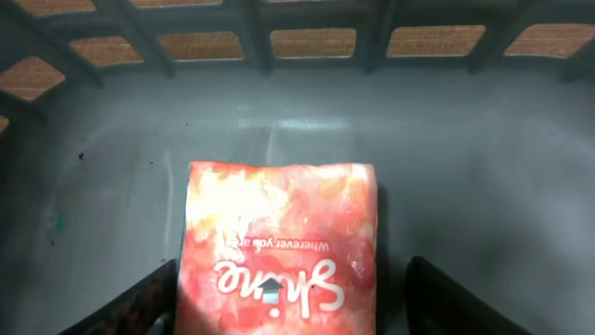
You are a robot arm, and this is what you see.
farther target (the spot at (462, 107), the spot at (178, 314)) ... the spot at (462, 107)
z offset the spot at (413, 104) from the spot at (166, 311) ... 3 cm
viewer distance to the spot at (260, 157) ... 11 cm
the spot at (403, 288) depth (from camera) ... 9 cm
the spot at (178, 253) depth ... 10 cm
the spot at (178, 253) / the spot at (178, 314) distance ... 3 cm
